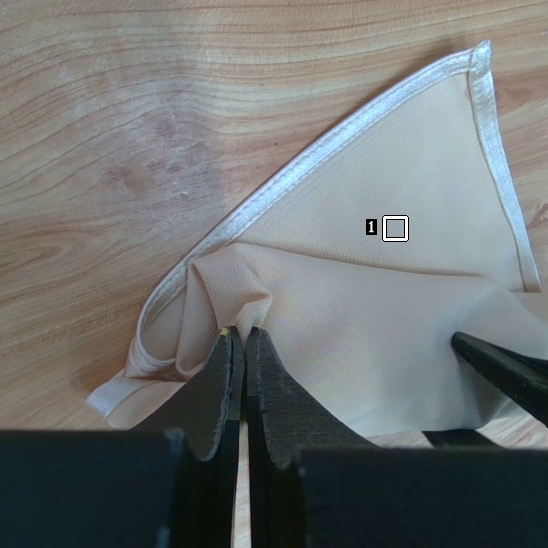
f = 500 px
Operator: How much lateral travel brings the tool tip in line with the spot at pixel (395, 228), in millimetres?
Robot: 59 to the right
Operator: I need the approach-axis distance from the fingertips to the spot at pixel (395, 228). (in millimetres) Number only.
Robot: 60
